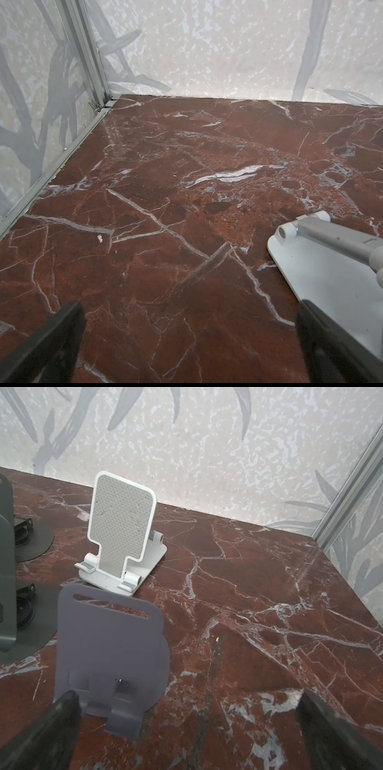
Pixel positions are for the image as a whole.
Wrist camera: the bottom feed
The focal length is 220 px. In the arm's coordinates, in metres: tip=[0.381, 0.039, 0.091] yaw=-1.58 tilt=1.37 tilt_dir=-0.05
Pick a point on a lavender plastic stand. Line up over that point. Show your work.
Lavender plastic stand: at (111, 646)
Where the gripper would land: (156, 763)
Error right in the picture ≈ -0.039 m
Error up in the picture ≈ 0.036 m
Picture right, in the arm's axes = (cos(yaw), sin(yaw)) = (cos(-1.58), sin(-1.58)) = (-0.009, -1.000)
Picture up, in the arm's axes = (-sin(yaw), cos(yaw)) = (1.000, -0.009)
Move = error right × picture right + error up × picture up = -0.039 × (-0.009, -1.000) + 0.036 × (1.000, -0.009) = (0.036, 0.039) m
Goal = tip + move = (0.381, 0.039) + (0.036, 0.039) = (0.417, 0.078) m
Distance to move = √(0.036² + 0.039²) = 0.053 m
Lined up to begin with (within 0.02 m)? 0.053 ≥ 0.02, so no
